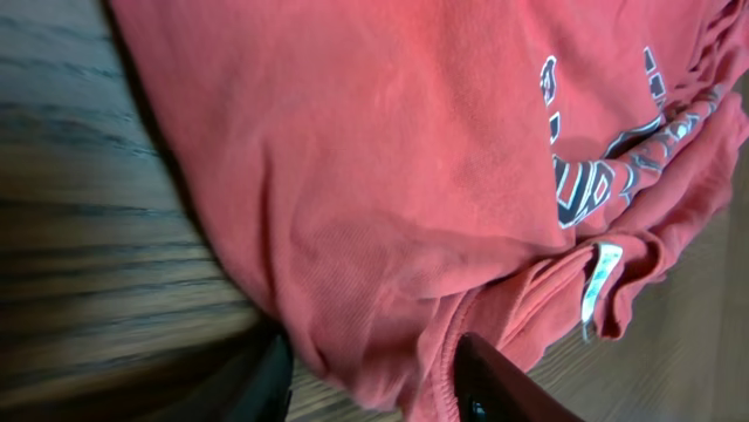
### In the camera's view, which way, right or left, should the white tag at (610, 251) be pushed to move it away from the gripper?
Right.

### Suppose a hand presses on the camera-view left side of the white tag at (610, 251) and shoves it sideways; will the white tag at (610, 251) go away from the gripper or toward the gripper?
Away from the gripper.

